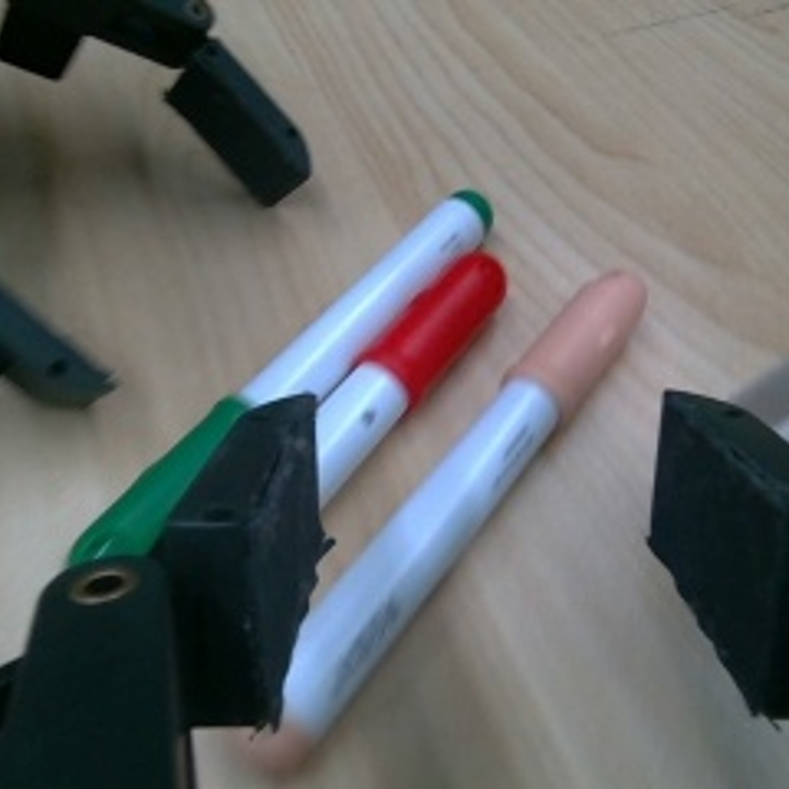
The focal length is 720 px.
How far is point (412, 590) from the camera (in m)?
0.129
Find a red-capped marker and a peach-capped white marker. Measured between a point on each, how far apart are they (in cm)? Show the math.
Red-capped marker: pixel (402, 363), depth ≈ 15.4 cm
Peach-capped white marker: pixel (379, 593), depth ≈ 12.7 cm
Offset across the image ≈ 4.2 cm
Depth offset = 15.4 − 12.7 = 2.7 cm
Total distance = √(offset across the image² + depth offset²) = √(4.2² + 2.7²) = 5.0 cm
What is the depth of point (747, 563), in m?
0.077
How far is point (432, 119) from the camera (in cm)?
23.2
